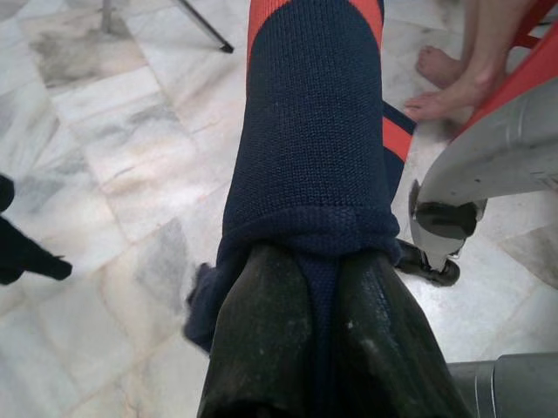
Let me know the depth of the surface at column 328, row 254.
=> Relative to the camera, the surface at column 328, row 254 sits at a depth of 7.0 centimetres.
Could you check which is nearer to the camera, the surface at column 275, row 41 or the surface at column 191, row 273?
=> Between the surface at column 191, row 273 and the surface at column 275, row 41, the nearer to the camera turns out to be the surface at column 275, row 41.
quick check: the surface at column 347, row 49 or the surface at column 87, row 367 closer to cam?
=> From the camera's viewpoint, the closer of the surface at column 347, row 49 and the surface at column 87, row 367 is the surface at column 347, row 49.
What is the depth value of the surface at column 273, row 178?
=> From the lens, the surface at column 273, row 178 is about 8.4 centimetres away.
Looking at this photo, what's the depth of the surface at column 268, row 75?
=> The distance between the lens and the surface at column 268, row 75 is 10.0 centimetres.
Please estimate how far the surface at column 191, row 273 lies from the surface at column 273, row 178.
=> The distance of the surface at column 191, row 273 from the surface at column 273, row 178 is about 77.3 centimetres.
